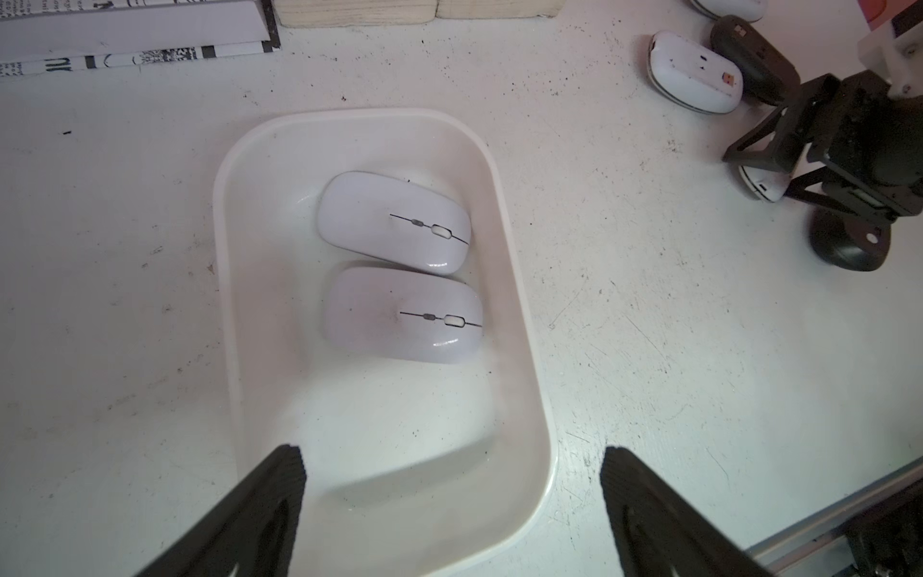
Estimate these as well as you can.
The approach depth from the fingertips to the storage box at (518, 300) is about 10.9 cm.
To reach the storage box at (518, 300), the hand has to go right.
